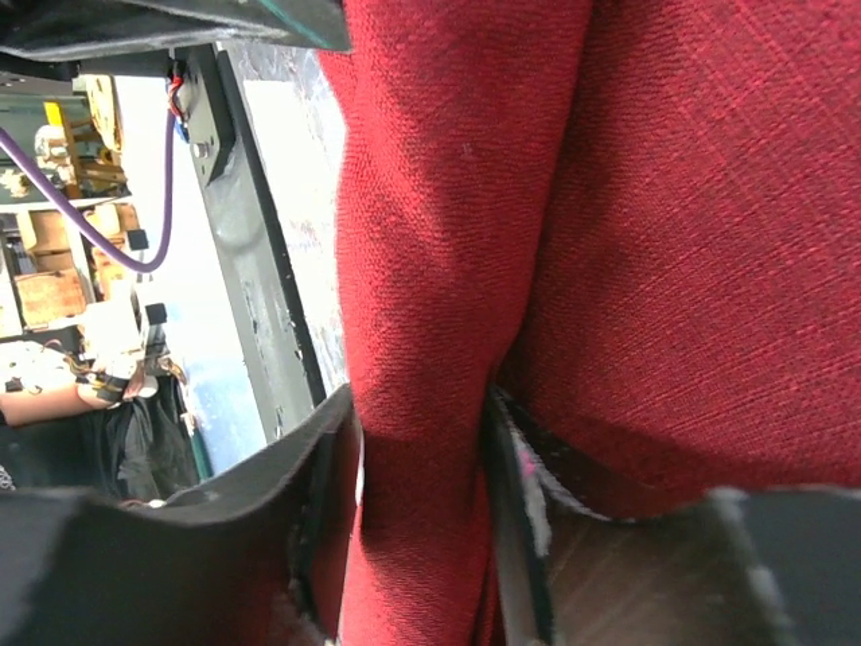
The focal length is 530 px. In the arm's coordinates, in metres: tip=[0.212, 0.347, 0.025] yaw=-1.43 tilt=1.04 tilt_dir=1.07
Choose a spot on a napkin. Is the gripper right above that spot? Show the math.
Napkin: at (417, 404)
Where the gripper would land: (468, 382)
Gap right in the image ≈ 0.032 m (as if seen from straight overhead; perspective puts the point's pixel left of the landing spot)
Gap up in the image ≈ 0.018 m (as if seen from straight overhead; perspective puts the point's pixel below the landing spot)
Image right, in the arm's axes = (cos(yaw), sin(yaw)) = (cos(-1.43), sin(-1.43)) = (0.140, -0.990)
Image up, in the arm's axes = (-sin(yaw), cos(yaw)) = (0.990, 0.140)
Move = gap right × image right + gap up × image up = 0.032 × (0.140, -0.990) + 0.018 × (0.990, 0.140) = (0.022, -0.029) m
Target = tip + move = (0.212, 0.347) + (0.022, -0.029) = (0.234, 0.318) m
Length of the move = √(0.022² + (-0.029)²) = 0.036 m
Lined up (within 0.02 m)? 0.036 ≥ 0.02, so no
